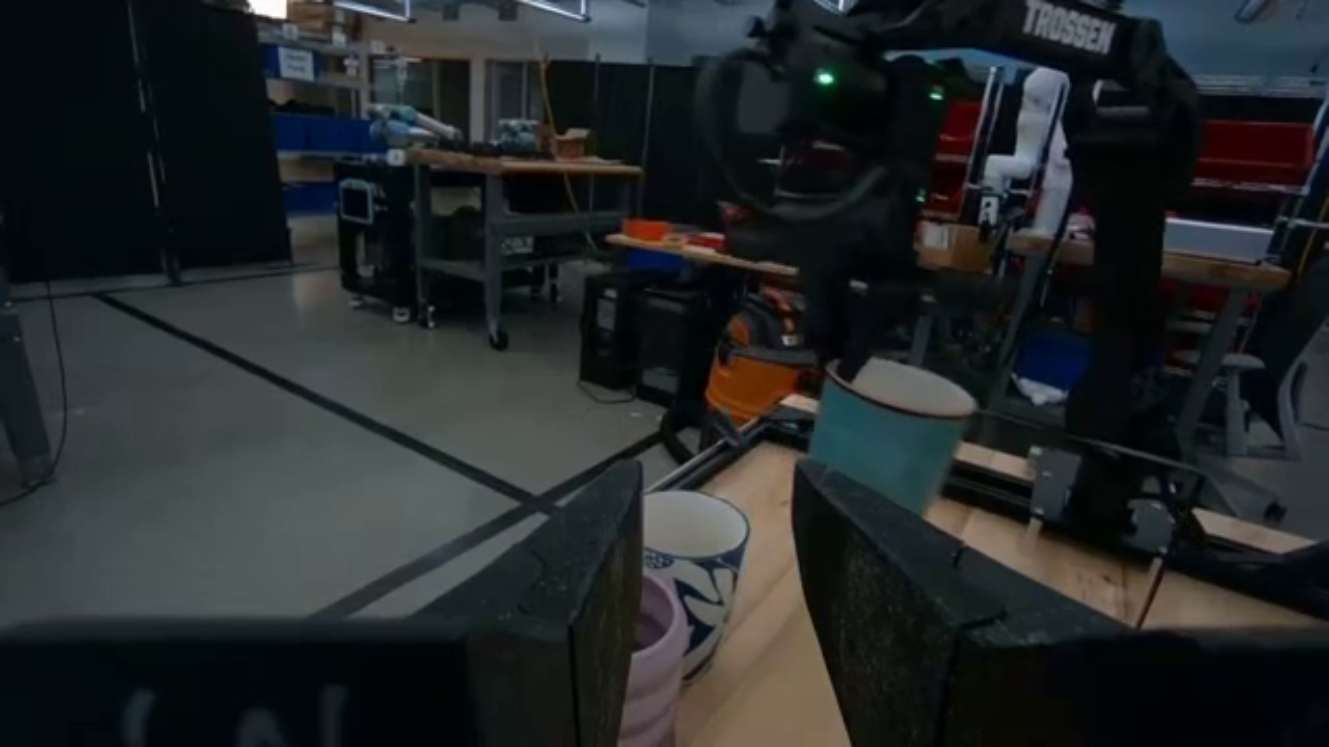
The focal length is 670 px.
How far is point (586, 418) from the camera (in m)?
3.02
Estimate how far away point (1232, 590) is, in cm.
61.3
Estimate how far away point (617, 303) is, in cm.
332.1
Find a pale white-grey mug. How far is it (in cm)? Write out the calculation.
Pixel: (713, 532)
Opposite edges: (696, 492), (696, 675)
Size in the image = 675 - 492 = 183 px
True size ≈ 11.8 cm
Depth = focal length · true size / size in the image = 670 · 11.8 / 183 = 43.2 cm
